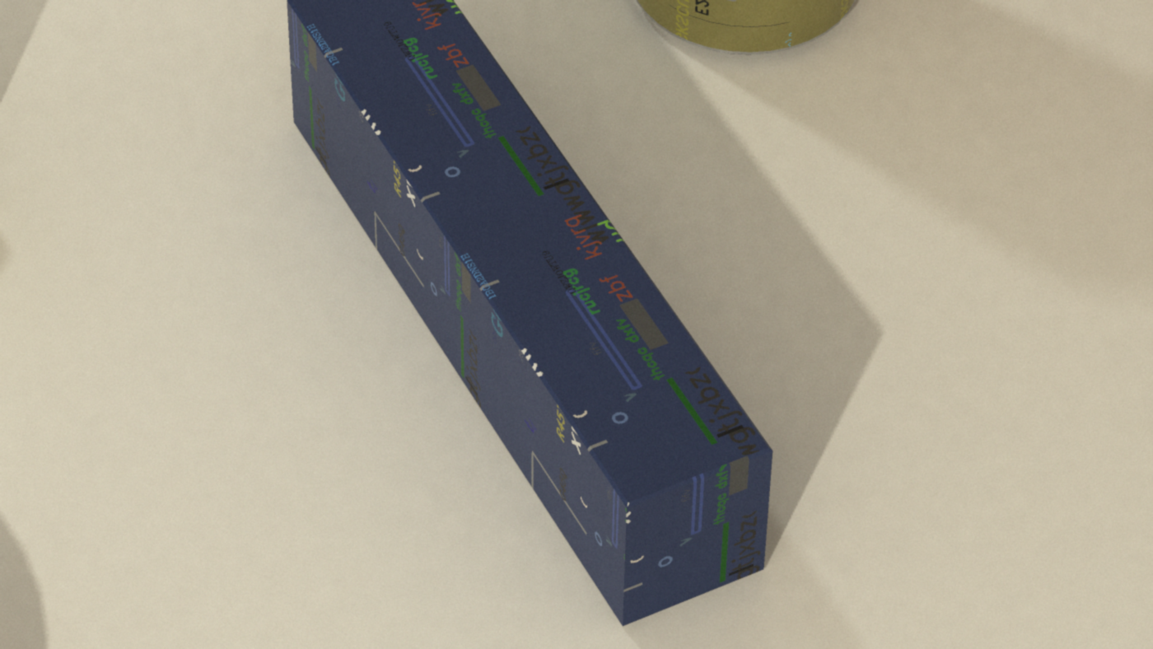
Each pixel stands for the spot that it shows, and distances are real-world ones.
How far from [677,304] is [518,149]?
0.212 feet

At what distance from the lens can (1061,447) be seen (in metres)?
1.036

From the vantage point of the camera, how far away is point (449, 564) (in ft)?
3.306

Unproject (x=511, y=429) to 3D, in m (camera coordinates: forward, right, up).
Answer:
(1.022, -0.016, -0.027)

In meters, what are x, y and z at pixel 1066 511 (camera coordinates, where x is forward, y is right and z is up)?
(1.022, 0.124, -0.047)

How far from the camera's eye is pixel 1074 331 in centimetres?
106.2

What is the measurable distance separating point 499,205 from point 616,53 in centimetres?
11.9

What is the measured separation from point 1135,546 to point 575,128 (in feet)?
0.665

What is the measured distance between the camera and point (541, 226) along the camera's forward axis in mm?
1020

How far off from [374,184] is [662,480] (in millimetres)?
141

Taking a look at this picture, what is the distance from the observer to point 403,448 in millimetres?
1033

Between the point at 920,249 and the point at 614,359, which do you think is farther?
the point at 920,249

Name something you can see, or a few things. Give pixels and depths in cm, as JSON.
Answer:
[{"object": "box", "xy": [534, 300], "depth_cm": 100.3}]

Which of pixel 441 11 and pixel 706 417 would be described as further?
pixel 441 11

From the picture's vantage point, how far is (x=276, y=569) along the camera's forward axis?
1006 mm

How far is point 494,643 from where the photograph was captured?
99.1cm

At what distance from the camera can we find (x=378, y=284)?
1.070 meters
